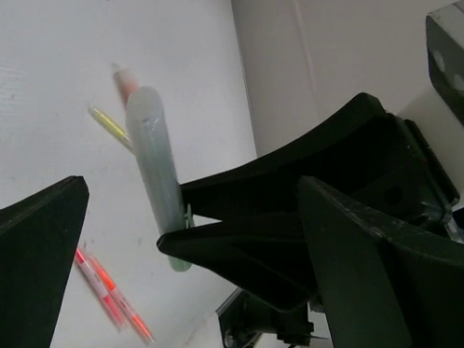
> Left/right offset of the thin yellow pen at (101, 117) with respect to the end effector? Measure in cm. Round it. Reply in plain English.
Centering the tool tip on the thin yellow pen at (101, 117) calls for a sideways translation of 12 centimetres left.
> Left/right offset of the pink-red pen at (86, 266) with respect to the end effector? Measure in cm. Round it. Reply in plain English.
Centering the tool tip on the pink-red pen at (86, 266) calls for a sideways translation of 11 centimetres left.
> Left/right offset of the orange highlighter at (133, 317) with respect to the end effector? Measure in cm. Round it. Reply in plain English.
Centering the tool tip on the orange highlighter at (133, 317) calls for a sideways translation of 8 centimetres left.
> How far ahead of the fingertips, in the direction they point, is the pink-red pen at (86, 266)? Measure in cm. Round it. Reply in plain English.
Along where the gripper points, the separation between its tips and the pink-red pen at (86, 266) is 5 centimetres.
> How far ahead along the tool axis is the thin yellow pen at (101, 117) from the TCP? Measure in cm. Round it. Reply in plain English.
In the pointing direction, the distance still to close between the jaws and the thin yellow pen at (101, 117) is 21 centimetres.
